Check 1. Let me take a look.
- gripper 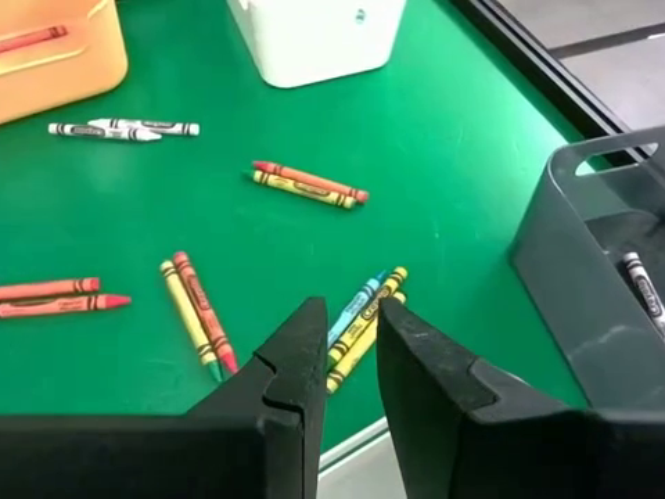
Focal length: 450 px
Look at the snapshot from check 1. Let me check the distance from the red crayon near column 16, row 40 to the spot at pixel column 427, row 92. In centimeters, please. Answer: 38.9
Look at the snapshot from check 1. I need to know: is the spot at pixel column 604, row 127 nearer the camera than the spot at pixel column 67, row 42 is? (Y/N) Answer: Y
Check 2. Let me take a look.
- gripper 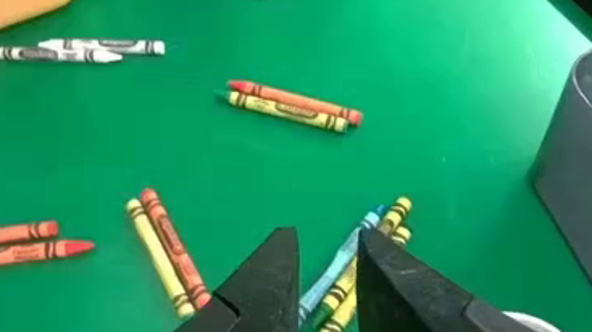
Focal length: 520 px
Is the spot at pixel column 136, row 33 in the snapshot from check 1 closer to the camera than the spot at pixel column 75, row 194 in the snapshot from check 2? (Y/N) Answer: N
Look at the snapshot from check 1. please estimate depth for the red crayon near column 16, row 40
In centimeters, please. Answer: 40.9
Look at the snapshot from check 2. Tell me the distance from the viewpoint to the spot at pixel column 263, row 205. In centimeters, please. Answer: 30.6
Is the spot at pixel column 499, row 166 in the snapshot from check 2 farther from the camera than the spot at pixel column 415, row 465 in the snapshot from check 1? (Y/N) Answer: Y
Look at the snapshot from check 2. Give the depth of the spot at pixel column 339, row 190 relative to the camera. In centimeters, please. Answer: 31.0
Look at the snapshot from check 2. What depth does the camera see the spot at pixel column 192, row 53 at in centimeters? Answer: 37.4
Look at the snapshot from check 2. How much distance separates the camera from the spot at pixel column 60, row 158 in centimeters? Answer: 32.6
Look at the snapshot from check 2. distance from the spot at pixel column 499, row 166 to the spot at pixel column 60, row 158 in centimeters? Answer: 27.1
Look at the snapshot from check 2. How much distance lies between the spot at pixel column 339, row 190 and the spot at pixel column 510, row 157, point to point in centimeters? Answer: 10.8
